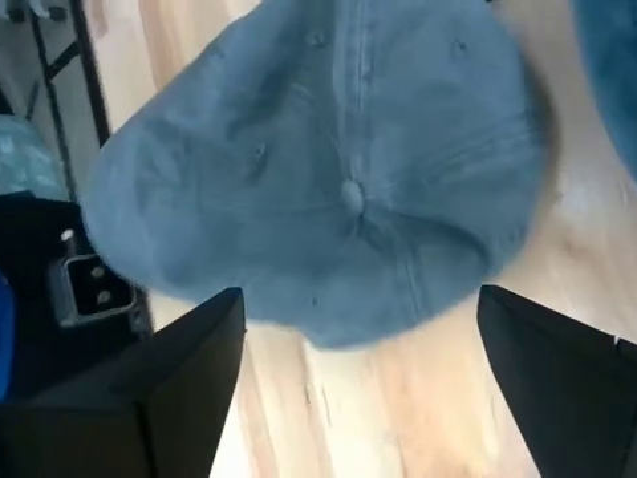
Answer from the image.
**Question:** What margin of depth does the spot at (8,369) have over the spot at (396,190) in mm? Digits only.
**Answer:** 370

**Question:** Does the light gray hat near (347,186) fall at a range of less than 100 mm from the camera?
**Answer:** No.

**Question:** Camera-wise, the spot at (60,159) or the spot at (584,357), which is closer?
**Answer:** spot at (584,357)

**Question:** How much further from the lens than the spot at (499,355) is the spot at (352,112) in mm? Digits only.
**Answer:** 90

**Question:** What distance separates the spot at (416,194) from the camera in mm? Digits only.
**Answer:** 174

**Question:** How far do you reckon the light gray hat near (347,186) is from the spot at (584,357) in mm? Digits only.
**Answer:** 139

